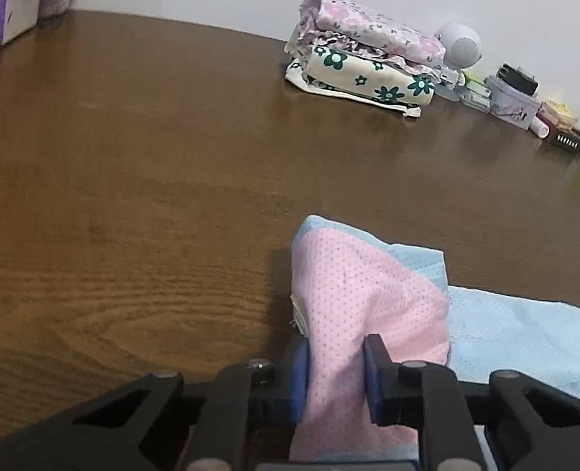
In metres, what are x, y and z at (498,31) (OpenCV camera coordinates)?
(0.382, -0.390, 0.668)

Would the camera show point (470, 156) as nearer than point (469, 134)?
Yes

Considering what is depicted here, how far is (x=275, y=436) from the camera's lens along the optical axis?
0.158m

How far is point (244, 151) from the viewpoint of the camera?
0.325 m

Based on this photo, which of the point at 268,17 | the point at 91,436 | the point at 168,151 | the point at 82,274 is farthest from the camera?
the point at 268,17

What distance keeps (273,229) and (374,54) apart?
31.5 centimetres

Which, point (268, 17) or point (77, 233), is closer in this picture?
point (77, 233)

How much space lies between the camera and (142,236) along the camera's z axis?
22.6cm

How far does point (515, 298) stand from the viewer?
0.862ft

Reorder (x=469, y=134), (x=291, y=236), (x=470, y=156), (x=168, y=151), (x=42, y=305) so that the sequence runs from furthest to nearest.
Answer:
1. (x=469, y=134)
2. (x=470, y=156)
3. (x=168, y=151)
4. (x=291, y=236)
5. (x=42, y=305)

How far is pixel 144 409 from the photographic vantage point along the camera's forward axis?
0.080 meters

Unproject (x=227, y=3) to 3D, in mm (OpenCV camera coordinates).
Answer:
(-108, -367, 603)

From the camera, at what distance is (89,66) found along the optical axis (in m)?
0.382

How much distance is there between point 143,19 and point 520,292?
1.983 ft

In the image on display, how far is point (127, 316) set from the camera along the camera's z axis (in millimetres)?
184

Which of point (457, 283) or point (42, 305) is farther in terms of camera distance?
point (457, 283)

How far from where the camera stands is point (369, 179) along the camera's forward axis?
348mm

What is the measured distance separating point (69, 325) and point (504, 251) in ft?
1.051

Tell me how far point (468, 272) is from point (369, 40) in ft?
1.004

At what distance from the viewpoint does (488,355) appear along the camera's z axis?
21.2cm

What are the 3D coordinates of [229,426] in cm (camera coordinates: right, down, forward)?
(-1.2, 3.6, 7.5)

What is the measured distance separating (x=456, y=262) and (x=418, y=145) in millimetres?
197

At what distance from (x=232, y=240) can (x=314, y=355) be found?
10.8 centimetres
